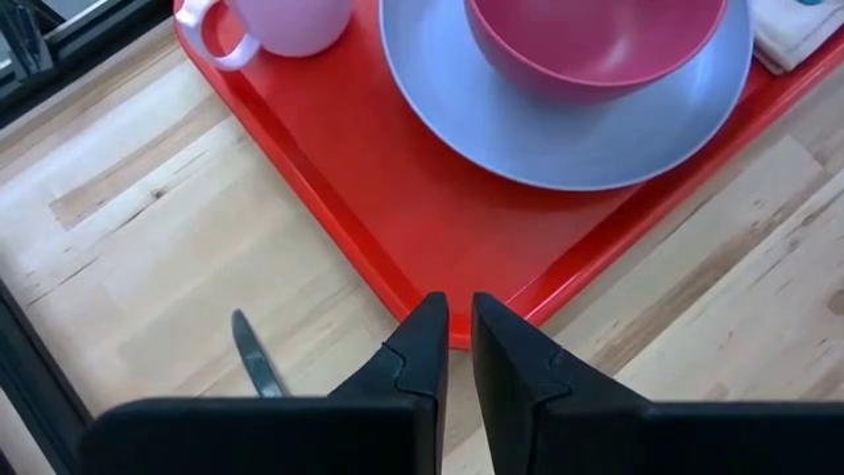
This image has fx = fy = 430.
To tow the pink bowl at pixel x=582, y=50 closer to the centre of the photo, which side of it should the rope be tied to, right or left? left
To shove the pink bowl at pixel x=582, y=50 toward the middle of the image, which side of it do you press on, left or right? right
